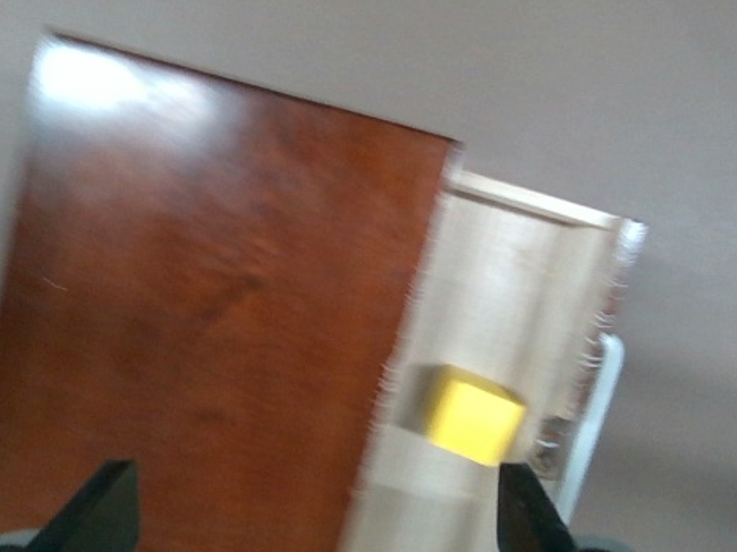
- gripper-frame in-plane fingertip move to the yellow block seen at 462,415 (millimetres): right by 86 and down by 71
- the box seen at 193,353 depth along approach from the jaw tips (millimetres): 219
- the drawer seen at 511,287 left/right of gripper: right
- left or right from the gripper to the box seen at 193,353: left
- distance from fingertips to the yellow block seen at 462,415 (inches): 11.6
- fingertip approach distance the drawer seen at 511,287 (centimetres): 29.9
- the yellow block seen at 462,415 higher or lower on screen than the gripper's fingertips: higher
